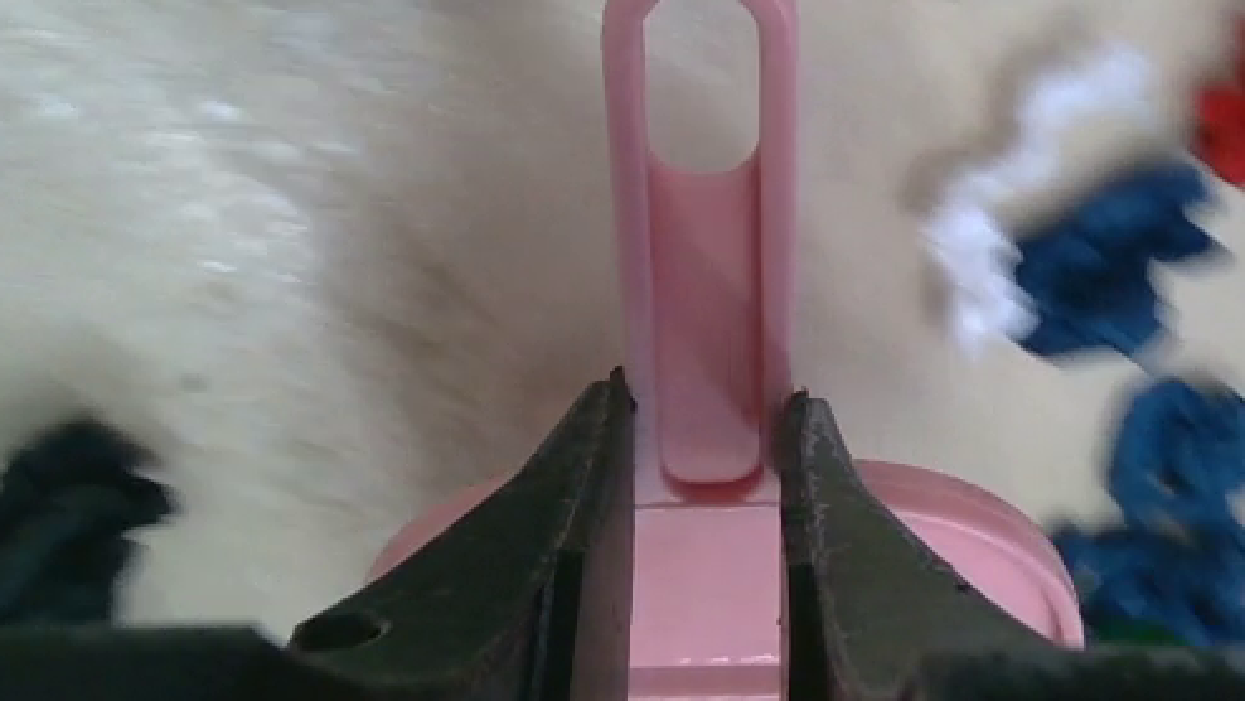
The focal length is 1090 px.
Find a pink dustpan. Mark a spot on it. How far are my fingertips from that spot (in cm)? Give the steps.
Where the fingertips would meet: at (709, 410), depth ~ 14.8 cm
Pink dustpan: at (701, 223), depth ~ 12.3 cm
Forward = object depth - fingertip depth = 12.3 - 14.8 = -2.5 cm
Right of the fingertips ~ 0.0 cm
Down from the fingertips ~ -2.5 cm
Total distance = sqrt(forward**2 + right**2 + down**2) = sqrt((-2.5)**2 + 0.0**2 + (-2.5)**2) = 3.5 cm
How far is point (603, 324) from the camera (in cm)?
22.7
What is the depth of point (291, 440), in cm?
21.2
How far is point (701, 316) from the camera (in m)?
0.129
